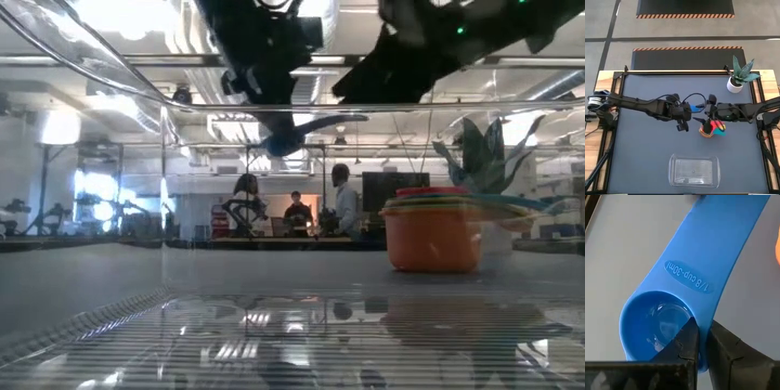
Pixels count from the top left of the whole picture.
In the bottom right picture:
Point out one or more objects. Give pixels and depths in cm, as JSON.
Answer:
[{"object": "blue measuring cup", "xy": [672, 298], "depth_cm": 10.0}]

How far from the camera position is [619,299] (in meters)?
0.295

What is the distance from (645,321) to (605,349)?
21.5cm

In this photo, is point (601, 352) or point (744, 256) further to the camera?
point (601, 352)

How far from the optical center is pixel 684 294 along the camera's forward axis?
9.1cm

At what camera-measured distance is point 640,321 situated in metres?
0.111

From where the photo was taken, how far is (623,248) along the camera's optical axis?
31.5 centimetres

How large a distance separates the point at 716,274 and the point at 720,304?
0.158 metres

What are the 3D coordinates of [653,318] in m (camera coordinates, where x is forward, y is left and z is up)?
(0.114, 0.018, -0.017)

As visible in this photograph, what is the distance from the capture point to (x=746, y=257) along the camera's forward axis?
0.244 meters

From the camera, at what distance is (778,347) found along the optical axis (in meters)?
0.209

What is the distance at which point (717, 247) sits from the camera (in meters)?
0.092

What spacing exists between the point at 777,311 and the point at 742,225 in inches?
6.41

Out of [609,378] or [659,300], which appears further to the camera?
[659,300]

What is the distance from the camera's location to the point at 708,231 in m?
0.095

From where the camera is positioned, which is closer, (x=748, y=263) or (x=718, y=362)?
(x=718, y=362)

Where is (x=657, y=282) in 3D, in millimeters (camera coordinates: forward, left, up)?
(96, 14, 6)

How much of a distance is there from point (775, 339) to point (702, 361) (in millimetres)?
161
